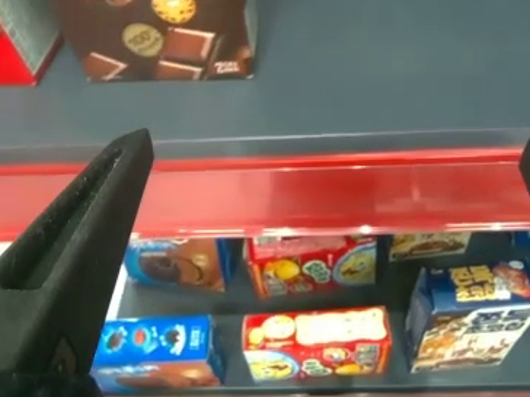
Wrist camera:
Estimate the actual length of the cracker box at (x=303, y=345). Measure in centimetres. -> 14.0 cm
